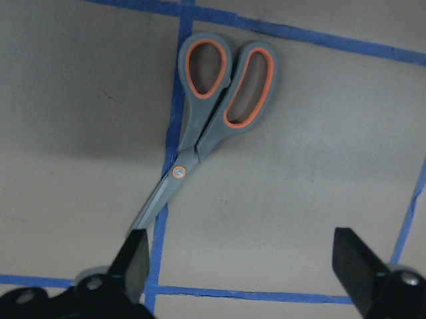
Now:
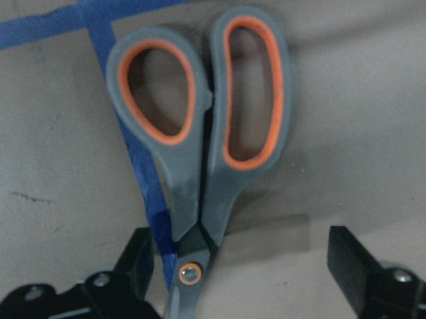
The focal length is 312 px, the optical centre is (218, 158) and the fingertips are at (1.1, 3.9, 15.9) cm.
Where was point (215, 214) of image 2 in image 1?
[206, 144]
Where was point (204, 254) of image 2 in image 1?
[191, 163]
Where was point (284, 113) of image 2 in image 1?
[262, 106]
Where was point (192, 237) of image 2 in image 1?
[188, 151]
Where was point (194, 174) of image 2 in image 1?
[203, 118]
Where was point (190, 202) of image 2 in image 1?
[196, 132]
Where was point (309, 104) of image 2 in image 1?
[277, 107]
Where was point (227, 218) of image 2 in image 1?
[211, 148]
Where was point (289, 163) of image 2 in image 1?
[254, 134]
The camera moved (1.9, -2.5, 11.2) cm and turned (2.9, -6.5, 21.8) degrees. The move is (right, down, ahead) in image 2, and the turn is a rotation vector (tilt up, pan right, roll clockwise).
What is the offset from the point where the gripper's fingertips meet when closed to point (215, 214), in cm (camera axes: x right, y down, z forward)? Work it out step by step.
In image 1: (206, 144)
Lens distortion: small
With the camera's turn undone = (206, 144) rotated by (-2.9, 6.5, -21.8) degrees = (239, 158)
Shift in y = 158 − 214 = -56 px
Pixels from centre = 158 − 158 = 0 px
Depth = (focal length × move down − pixels from centre × move ahead) ÷ shift = (312 × (-2.5) − 0 × 11.2) ÷ (-56) = (-780 − 0) ÷ (-56) = -780 ÷ (-56) = 13.9 cm
Right of the camera = (x − centre x) × depth ÷ focal length = (215 − 218) × 13.9 ÷ 312 = -0.1 cm
Down from the camera = (y − centre y) × depth ÷ focal length = (214 − 158) × 13.9 ÷ 312 = 2.5 cm
Offset = (right, down, depth) − fingertips = (-0.1, 2.5, 13.9) − (1.1, 3.9, 15.9) = (-1.2, -1.4, -2.0) cm
Between the fingers? maybe
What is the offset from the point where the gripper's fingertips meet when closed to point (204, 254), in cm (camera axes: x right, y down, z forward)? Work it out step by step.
In image 1: (191, 163)
Lens distortion: small
With the camera's turn undone = (191, 163) rotated by (-2.9, 6.5, -21.8) degrees = (232, 181)
Shift in y = 181 − 254 = -73 px
Pixels from centre = 181 − 158 = 23 px
Depth = (focal length × move down − pixels from centre × move ahead) ÷ shift = (312 × (-2.5) − 23 × 11.2) ÷ (-73) = (-780 − 257.6) ÷ (-73) = -1037.6 ÷ (-73) = 14.2 cm
Right of the camera = (x − centre x) × depth ÷ focal length = (204 − 218) × 14.2 ÷ 312 = -0.6 cm
Down from the camera = (y − centre y) × depth ÷ focal length = (254 − 158) × 14.2 ÷ 312 = 4.4 cm
Offset = (right, down, depth) − fingertips = (-0.6, 4.4, 14.2) − (1.1, 3.9, 15.9) = (-1.7, 0.5, -1.7) cm
Between the fingers? yes
